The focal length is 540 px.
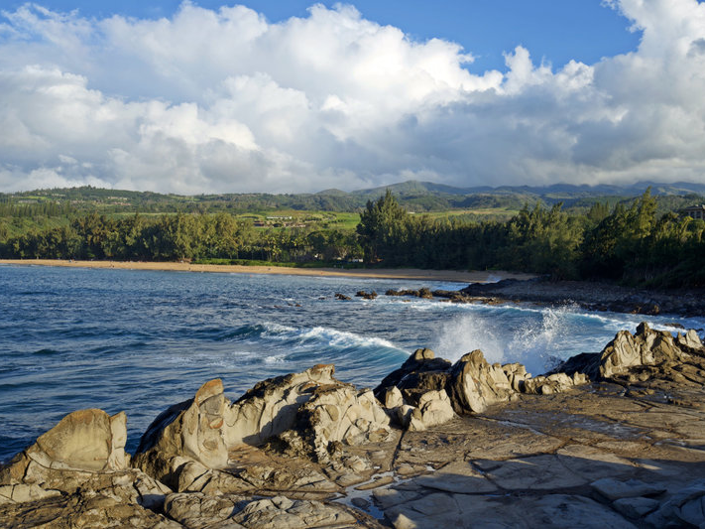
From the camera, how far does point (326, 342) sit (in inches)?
1014

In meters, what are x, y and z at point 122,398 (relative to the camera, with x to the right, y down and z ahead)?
(-6.67, 3.89, 15.80)

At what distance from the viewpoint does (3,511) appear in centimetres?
654

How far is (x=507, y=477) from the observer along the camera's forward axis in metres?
7.88

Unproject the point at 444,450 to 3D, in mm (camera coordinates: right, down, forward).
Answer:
(1583, 3182, 9166)

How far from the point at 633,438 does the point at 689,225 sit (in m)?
51.9

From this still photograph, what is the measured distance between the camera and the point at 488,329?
30.0 m

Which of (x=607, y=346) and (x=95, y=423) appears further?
(x=607, y=346)

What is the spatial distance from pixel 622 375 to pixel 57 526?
45.1 feet

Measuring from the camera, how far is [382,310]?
41.5m

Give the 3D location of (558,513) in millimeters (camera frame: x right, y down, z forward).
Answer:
(2553, 3082, 6572)

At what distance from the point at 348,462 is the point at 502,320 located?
27.1m

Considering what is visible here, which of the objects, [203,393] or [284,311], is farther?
[284,311]

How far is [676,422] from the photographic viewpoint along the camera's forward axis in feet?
34.1

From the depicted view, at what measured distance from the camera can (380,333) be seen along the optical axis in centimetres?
2934

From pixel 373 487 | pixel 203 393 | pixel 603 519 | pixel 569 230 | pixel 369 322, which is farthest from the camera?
pixel 569 230

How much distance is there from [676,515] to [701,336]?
75.0 feet

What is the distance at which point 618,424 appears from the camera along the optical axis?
1042cm

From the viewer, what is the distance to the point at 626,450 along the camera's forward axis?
350 inches

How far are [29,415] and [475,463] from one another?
39.3ft

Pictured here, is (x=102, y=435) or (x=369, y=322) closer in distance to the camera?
(x=102, y=435)

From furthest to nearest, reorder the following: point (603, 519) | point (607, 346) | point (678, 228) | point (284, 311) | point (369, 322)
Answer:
point (678, 228) > point (284, 311) > point (369, 322) > point (607, 346) > point (603, 519)

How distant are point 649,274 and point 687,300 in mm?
11716
